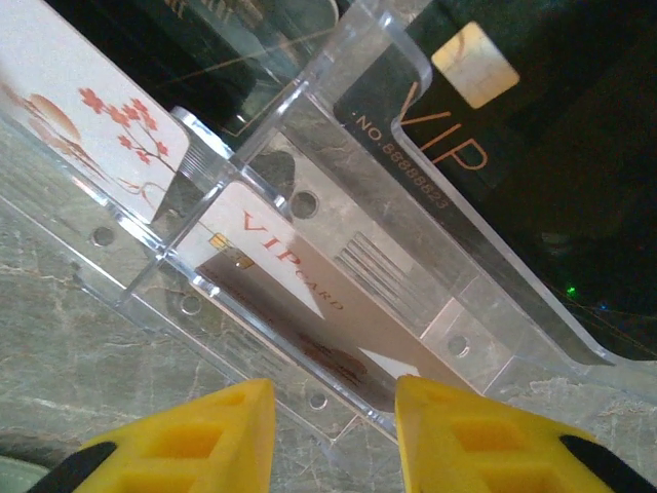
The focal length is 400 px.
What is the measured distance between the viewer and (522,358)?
0.591ft

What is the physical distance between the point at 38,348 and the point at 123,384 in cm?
3.0

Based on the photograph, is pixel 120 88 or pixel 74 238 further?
pixel 74 238

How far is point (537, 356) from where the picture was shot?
18.2 cm

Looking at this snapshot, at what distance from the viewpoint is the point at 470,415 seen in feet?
0.23

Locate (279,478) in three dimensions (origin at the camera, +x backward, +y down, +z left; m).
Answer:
(-0.160, 0.094, 0.021)

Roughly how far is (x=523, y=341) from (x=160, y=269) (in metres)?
0.15

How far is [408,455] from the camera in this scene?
0.264 feet

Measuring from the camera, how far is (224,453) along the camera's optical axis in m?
0.06

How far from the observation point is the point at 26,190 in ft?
0.41

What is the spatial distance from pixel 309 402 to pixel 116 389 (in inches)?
2.77

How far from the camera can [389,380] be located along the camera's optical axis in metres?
0.11

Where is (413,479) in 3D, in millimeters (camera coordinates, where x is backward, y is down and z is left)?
(-77, 45, -15)

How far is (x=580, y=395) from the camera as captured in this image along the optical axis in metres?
0.19

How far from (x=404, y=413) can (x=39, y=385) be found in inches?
4.97

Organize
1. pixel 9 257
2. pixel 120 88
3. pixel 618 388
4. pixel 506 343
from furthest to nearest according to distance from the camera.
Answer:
pixel 618 388, pixel 506 343, pixel 9 257, pixel 120 88

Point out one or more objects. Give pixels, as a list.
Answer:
- credit cards (293, 282)

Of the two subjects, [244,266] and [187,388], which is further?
[187,388]
